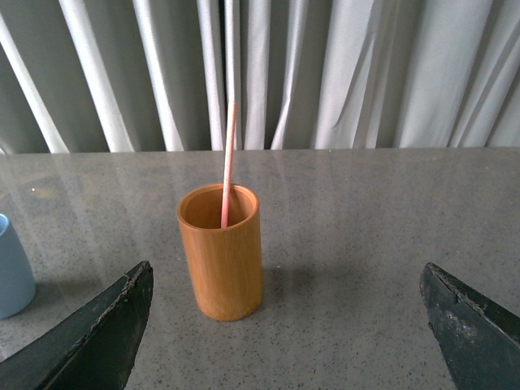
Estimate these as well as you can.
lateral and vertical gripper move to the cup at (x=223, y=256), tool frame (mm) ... left 43, then down 128
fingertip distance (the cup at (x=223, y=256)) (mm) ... 207
